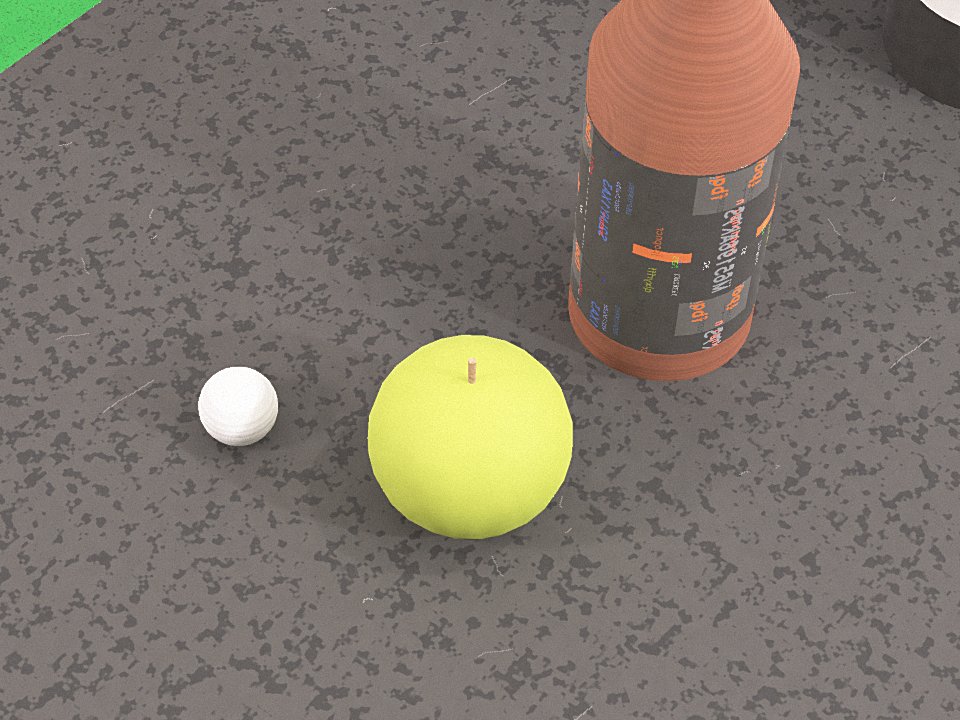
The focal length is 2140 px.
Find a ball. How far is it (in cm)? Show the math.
Pixel: (238, 406)
Opposite edges: (199, 406), (277, 406)
Size in the image = 277 - 199 = 78 px
Real size ≈ 2.5 cm
Depth = focal length × real size / size in the image = 2140 × 2.5 / 78 = 68.6 cm
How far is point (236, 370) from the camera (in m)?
0.70
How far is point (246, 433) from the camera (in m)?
0.70
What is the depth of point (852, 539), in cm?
69.7
